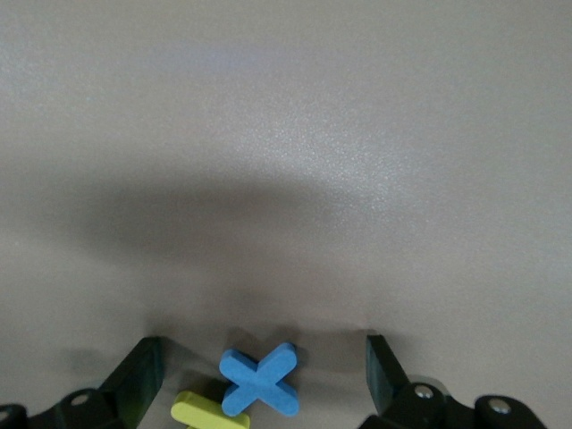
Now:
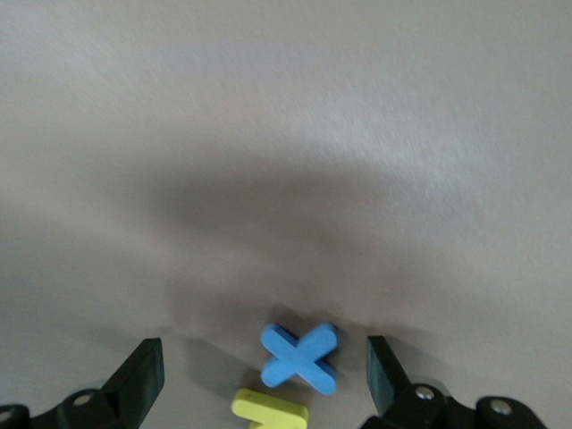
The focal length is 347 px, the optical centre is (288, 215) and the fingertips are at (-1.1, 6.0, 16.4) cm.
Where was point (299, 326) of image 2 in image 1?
[258, 350]
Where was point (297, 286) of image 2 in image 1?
[253, 308]
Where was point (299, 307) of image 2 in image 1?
[257, 329]
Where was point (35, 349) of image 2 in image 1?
out of view
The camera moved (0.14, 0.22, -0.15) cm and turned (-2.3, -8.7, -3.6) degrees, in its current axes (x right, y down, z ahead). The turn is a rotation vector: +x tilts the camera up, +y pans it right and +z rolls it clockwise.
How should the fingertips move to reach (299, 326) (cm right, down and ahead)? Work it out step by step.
Same point in image 1: (258, 350)
Lens distortion: small
Corrected for the turn = (258, 350) rotated by (2.3, 8.7, 3.6) degrees = (303, 333)
Disparity in y = 333 − 326 = 7 px, too small to triangulate
Depth by eye ≈ 14.6 cm
Right of the camera = (x − centre x) × depth / focal length = (299 − 288) × 14.6 / 347 = 0.5 cm
Down from the camera = (y − centre y) × depth / focal length = (326 − 215) × 14.6 / 347 = 4.7 cm
Offset = (right, down, depth) − fingertips = (0.5, 4.7, 14.6) − (-1.1, 6.0, 16.4) = (1.6, -1.3, -1.8) cm
Between the fingers? maybe
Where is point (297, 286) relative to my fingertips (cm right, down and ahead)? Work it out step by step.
Same point in image 1: (253, 308)
Lens distortion: small
Corrected for the turn = (253, 308) rotated by (2.3, 8.7, 3.6) degrees = (301, 292)
Disparity in y = 292 − 286 = 6 px, too small to triangulate
Depth by eye ≈ 14.4 cm
Right of the camera = (x − centre x) × depth / focal length = (297 − 288) × 14.4 / 347 = 0.4 cm
Down from the camera = (y − centre y) × depth / focal length = (286 − 215) × 14.4 / 347 = 2.9 cm
Offset = (right, down, depth) − fingertips = (0.4, 2.9, 14.4) − (-1.1, 6.0, 16.4) = (1.5, -3.1, -2.0) cm
Between the fingers? no
